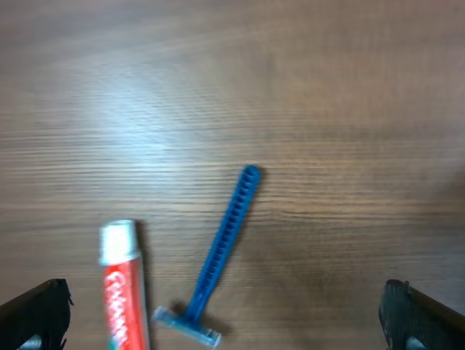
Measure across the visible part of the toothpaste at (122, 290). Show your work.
Physical size ≈ 2.5 cm
Edges: (104, 292), (143, 289)
Size in pixels = √((143 − 104)² + (292 − 289)²) = 39 px
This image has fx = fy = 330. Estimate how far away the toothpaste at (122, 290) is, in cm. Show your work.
Distance from the camera = focal length × physical size / size in pixels = 330 × 2.5 / 39 = 21.2 cm
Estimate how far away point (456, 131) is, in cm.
19.0
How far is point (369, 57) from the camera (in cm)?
19.5
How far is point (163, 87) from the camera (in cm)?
21.5
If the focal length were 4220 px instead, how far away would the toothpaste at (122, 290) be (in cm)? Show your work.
Distance from the camera = focal length × physical size / size in pixels = 4220 × 2.5 / 39 = 270.5 cm
